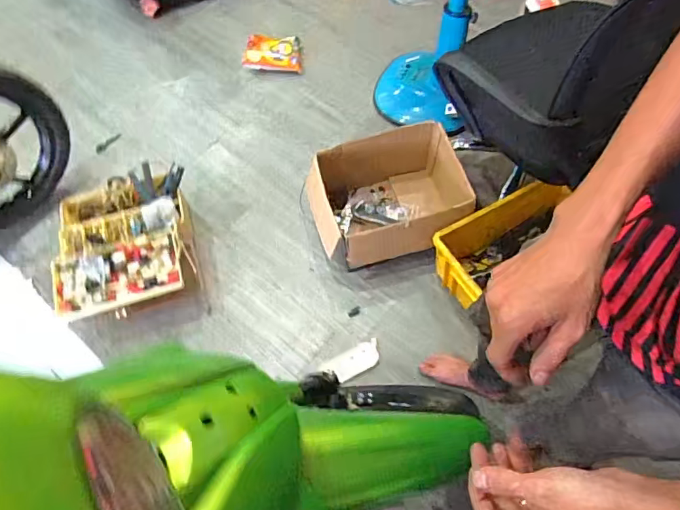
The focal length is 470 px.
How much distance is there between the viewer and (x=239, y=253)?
144.9 cm

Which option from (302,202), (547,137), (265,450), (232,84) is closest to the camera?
(265,450)

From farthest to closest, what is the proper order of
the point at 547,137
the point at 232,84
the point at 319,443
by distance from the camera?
the point at 232,84 → the point at 547,137 → the point at 319,443

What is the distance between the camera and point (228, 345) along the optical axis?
1.315 metres

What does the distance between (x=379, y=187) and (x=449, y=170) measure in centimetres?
24.2

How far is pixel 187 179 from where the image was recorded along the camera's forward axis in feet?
5.089

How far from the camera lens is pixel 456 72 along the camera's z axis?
99.0cm

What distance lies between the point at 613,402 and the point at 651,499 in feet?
1.059

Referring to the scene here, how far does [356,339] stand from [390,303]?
143mm

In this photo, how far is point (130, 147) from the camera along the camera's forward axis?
1.667 metres

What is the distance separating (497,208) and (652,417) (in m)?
0.767

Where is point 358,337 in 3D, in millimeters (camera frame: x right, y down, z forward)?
(49, 225, 1297)

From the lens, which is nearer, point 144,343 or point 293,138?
point 144,343

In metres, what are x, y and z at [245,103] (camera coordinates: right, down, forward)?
(-0.343, -0.553, 1.724)

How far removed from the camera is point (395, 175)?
4.968 feet

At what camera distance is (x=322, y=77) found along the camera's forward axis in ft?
5.809

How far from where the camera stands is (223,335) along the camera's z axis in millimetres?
1330

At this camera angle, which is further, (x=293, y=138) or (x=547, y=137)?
(x=293, y=138)

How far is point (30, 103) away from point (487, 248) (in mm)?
1337

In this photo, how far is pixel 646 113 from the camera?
34.7 centimetres

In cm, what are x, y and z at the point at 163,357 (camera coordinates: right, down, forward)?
(-20.6, 12.0, 55.3)

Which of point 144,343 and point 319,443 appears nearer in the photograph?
point 319,443

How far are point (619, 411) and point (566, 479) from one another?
12.90 inches
